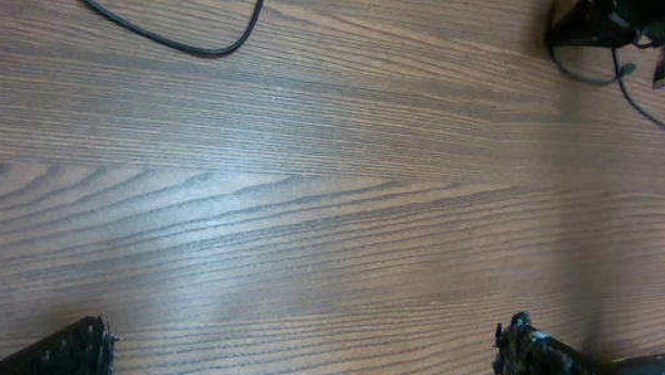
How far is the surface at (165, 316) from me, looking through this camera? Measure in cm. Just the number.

30.2

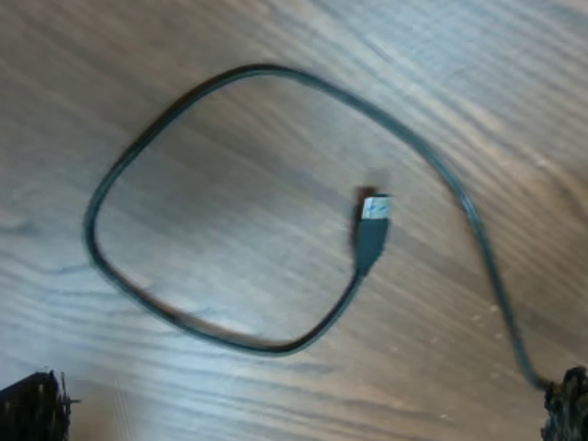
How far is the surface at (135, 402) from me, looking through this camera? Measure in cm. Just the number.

29.9

